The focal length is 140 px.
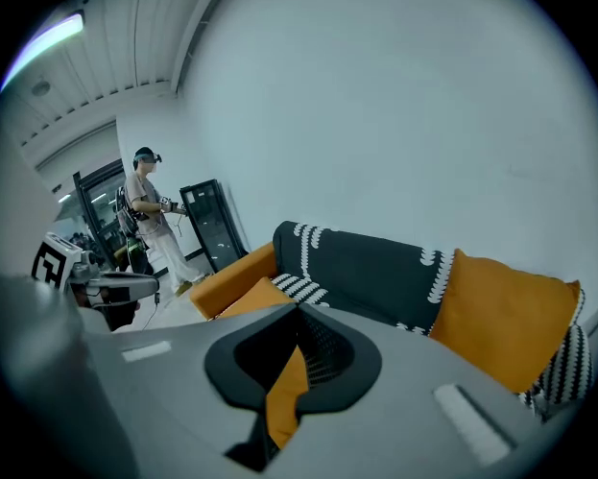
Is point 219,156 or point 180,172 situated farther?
point 180,172

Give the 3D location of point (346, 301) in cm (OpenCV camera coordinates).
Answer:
(22.6, 29.6, 63.4)

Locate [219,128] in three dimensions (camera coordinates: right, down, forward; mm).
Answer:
(-683, -947, 963)

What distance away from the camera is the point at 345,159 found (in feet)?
1.608

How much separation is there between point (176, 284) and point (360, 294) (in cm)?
238.1

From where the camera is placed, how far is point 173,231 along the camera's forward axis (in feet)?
5.846

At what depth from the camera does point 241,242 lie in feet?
5.462

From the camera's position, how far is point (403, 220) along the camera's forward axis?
439 mm

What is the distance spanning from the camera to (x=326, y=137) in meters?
0.491

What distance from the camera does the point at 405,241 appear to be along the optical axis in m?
0.461

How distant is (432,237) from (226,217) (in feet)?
5.344

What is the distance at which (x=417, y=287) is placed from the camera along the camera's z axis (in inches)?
15.98

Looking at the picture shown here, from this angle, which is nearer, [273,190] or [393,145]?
[393,145]

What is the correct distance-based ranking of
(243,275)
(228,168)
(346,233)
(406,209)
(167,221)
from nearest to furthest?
1. (406,209)
2. (346,233)
3. (243,275)
4. (228,168)
5. (167,221)

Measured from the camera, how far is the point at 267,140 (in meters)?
0.704

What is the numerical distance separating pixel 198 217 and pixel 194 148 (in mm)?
1184

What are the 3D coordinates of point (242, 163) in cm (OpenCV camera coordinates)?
(-42.3, -56.4, 96.9)

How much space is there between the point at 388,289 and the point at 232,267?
2.570 feet

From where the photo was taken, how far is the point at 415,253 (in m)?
0.414

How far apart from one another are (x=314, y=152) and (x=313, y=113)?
159 millimetres

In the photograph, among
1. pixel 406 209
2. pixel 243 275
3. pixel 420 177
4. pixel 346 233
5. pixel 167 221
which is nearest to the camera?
pixel 420 177

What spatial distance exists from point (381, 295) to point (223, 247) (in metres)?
1.560

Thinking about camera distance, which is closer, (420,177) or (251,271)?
(420,177)
